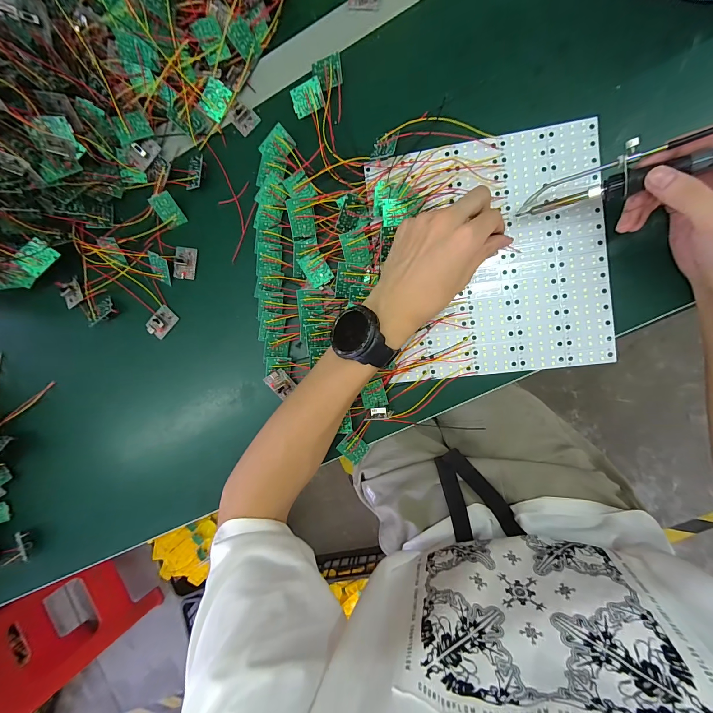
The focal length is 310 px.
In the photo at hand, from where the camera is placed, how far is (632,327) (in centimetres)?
31.3

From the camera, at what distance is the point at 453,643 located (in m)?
0.259

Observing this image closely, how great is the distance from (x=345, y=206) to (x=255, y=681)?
15.02 inches

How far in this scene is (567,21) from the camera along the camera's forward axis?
30.6 centimetres

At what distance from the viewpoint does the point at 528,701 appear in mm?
222

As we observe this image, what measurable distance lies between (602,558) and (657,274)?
0.294 meters

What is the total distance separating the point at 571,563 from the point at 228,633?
0.327 meters

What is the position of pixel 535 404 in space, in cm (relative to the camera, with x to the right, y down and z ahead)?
(29.0, 7.8, 50.7)

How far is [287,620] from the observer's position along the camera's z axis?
0.790 feet

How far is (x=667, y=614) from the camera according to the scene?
0.834ft

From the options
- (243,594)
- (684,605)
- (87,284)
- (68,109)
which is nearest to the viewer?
(243,594)

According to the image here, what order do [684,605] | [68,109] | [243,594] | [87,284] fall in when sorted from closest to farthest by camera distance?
[243,594] → [684,605] → [68,109] → [87,284]

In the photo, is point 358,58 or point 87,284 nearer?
point 358,58

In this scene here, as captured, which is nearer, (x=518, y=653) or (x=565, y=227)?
(x=518, y=653)

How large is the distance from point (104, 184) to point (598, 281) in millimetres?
553

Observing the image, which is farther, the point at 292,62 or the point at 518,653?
the point at 292,62

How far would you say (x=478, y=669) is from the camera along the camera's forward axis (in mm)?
246

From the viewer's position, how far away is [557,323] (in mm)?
319

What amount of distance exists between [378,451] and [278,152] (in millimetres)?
430

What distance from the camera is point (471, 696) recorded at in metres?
0.230

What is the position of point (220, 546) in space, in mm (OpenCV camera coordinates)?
(-122, 170, 280)

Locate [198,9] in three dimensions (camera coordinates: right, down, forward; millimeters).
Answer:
(-165, -363, 327)

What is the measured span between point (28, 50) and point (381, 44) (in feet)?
1.168
